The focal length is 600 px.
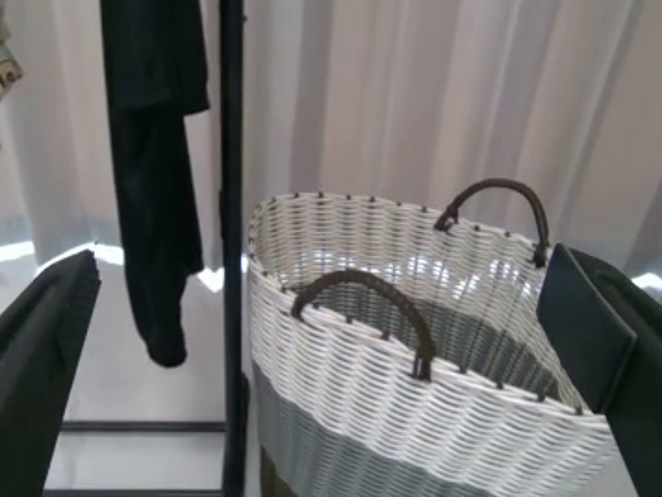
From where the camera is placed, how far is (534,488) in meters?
0.603

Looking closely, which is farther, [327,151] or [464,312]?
[327,151]

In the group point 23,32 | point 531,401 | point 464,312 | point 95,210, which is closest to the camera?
point 531,401

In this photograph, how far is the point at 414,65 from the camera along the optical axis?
4.082 feet

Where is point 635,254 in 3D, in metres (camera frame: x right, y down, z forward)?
(0.730, 0.017, 1.517)

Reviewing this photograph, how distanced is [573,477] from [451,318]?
333 millimetres

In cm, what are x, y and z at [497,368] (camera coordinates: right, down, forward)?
(23.5, 17.0, 86.8)

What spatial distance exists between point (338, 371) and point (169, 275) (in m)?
0.213

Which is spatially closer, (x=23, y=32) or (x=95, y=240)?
(x=23, y=32)

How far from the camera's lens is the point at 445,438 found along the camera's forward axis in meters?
0.590

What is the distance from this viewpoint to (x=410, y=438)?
60.5cm

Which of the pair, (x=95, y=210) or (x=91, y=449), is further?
(x=95, y=210)

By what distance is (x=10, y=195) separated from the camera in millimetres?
1277

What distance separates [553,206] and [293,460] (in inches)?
38.52

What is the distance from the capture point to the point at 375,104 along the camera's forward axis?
128.1 centimetres

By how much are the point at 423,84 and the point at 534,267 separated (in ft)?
1.999

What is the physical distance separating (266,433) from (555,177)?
95.2cm

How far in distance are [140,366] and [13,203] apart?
1.638ft

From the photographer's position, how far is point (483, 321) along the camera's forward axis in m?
0.874

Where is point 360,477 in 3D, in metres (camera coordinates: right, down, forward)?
(0.032, 0.254, 0.659)

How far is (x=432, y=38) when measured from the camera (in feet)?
4.017

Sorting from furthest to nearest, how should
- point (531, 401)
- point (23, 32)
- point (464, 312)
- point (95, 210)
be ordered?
point (95, 210), point (23, 32), point (464, 312), point (531, 401)

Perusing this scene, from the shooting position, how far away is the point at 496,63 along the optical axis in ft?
4.116
